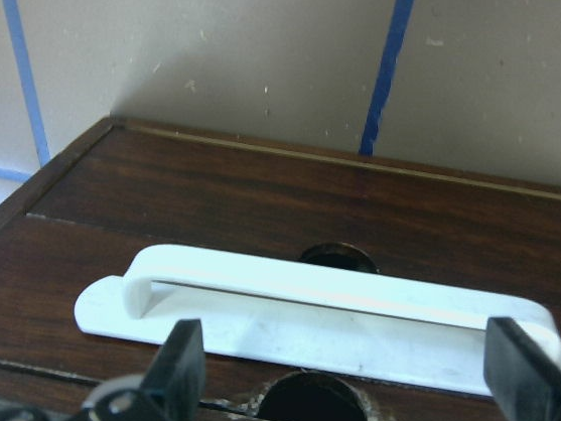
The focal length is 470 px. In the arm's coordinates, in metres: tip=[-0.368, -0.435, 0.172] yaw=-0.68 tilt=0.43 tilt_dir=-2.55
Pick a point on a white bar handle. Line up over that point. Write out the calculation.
White bar handle: pixel (332, 291)
Spot straight below the gripper: (347, 289)
Gap right in the image ~ -0.005 m
Gap up in the image ~ -0.002 m
Image right, in the arm's axes = (cos(yaw), sin(yaw)) = (cos(-0.68), sin(-0.68)) = (0.778, -0.629)
Image up, in the arm's axes = (-sin(yaw), cos(yaw)) = (0.629, 0.778)
Move = gap right * image right + gap up * image up = -0.005 * (0.778, -0.629) + (-0.002) * (0.629, 0.778) = (-0.005, 0.002) m
Goal = tip + move = (-0.368, -0.435) + (-0.005, 0.002) = (-0.373, -0.433) m
Length of the move = sqrt((-0.005)**2 + 0.002**2) = 0.005 m
Lined up to begin with (within 0.02 m)? 0.005 < 0.02, so yes
